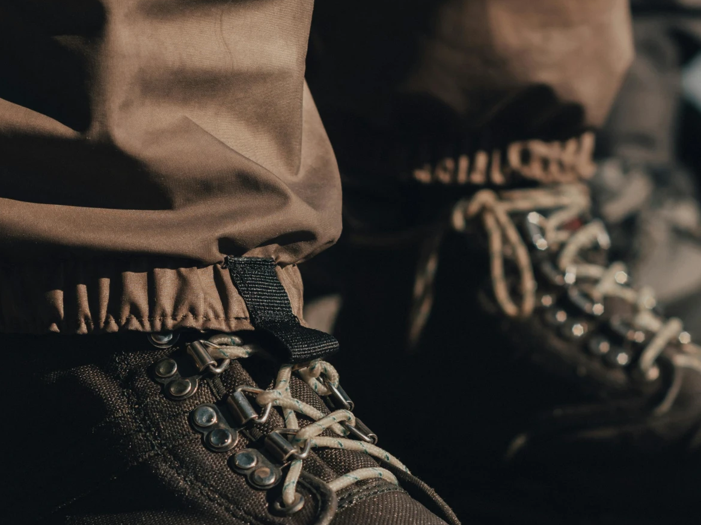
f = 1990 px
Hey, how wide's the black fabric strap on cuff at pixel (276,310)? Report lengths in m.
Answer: Best guess: 0.016m.
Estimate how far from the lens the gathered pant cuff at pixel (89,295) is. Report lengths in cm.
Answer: Its depth is about 72.6cm.
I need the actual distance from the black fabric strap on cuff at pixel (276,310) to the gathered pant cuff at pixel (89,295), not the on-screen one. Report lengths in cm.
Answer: That's roughly 7.0cm.
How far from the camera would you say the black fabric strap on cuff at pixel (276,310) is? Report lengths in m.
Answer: Looks like 0.741m.
